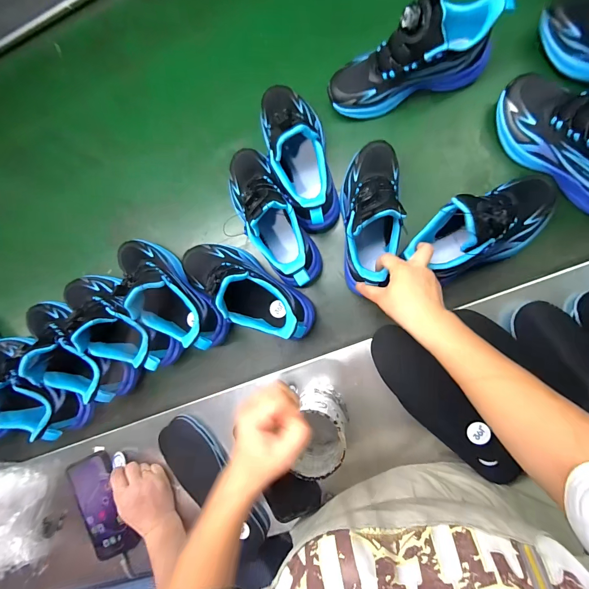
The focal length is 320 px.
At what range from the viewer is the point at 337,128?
0.550 metres

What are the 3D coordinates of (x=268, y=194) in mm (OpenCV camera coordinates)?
(-34, -130, 421)

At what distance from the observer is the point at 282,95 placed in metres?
0.503

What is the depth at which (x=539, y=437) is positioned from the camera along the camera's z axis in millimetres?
265

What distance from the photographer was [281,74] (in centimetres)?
56.7

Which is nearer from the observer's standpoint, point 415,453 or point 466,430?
point 466,430

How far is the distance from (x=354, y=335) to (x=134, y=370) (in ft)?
1.241

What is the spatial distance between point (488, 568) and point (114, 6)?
97.2 cm

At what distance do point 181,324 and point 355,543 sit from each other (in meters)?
0.391

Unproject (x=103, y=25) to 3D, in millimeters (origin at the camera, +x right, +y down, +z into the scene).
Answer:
(-377, -531, 637)

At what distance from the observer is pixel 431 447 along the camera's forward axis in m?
0.506

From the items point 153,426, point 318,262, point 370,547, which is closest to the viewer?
point 370,547

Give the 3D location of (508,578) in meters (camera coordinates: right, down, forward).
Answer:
(0.120, 0.160, 0.181)

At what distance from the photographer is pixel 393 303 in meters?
0.376

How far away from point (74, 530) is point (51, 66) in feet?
2.947

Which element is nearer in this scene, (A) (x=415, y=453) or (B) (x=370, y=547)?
(B) (x=370, y=547)

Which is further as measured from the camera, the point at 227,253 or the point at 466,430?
the point at 227,253

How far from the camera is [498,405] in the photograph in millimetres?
292

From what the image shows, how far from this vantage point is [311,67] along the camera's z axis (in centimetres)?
56.1

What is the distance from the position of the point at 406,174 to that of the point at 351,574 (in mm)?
532

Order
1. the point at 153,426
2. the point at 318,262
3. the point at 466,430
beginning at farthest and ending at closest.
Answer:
the point at 153,426 → the point at 318,262 → the point at 466,430

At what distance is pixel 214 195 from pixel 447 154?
39.5 centimetres

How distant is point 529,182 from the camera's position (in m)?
0.422
